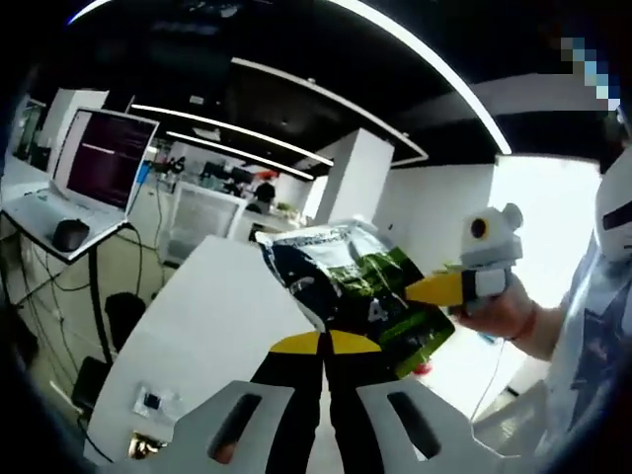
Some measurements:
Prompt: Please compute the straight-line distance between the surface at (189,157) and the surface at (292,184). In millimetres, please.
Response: about 2984 millimetres

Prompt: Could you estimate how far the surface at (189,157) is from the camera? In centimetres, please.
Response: about 449.0 centimetres

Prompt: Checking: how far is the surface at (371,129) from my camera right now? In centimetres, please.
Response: about 319.3 centimetres

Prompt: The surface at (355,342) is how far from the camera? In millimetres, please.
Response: about 88 millimetres

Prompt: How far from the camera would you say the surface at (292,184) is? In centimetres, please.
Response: about 540.3 centimetres

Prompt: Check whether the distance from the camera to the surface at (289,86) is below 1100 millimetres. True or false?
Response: false

